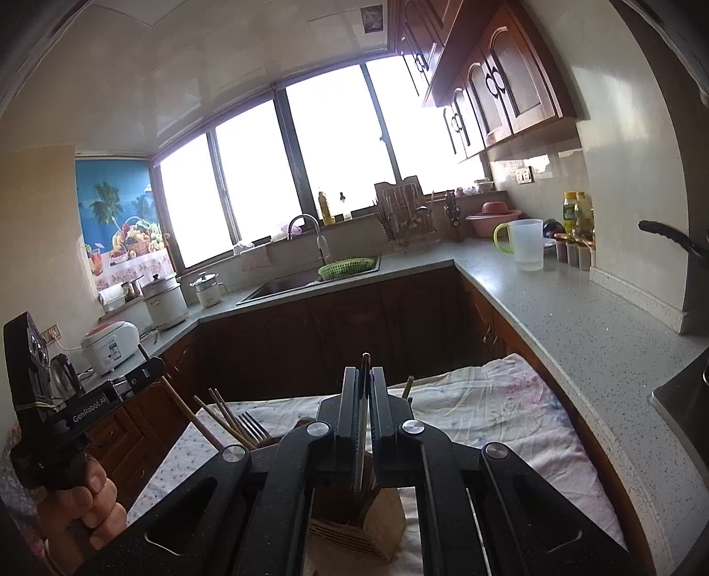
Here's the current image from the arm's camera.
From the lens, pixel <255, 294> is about 1.43 m away.
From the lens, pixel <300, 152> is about 1.57 m away.
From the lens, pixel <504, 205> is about 1.24 m away.
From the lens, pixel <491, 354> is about 0.74 m away.
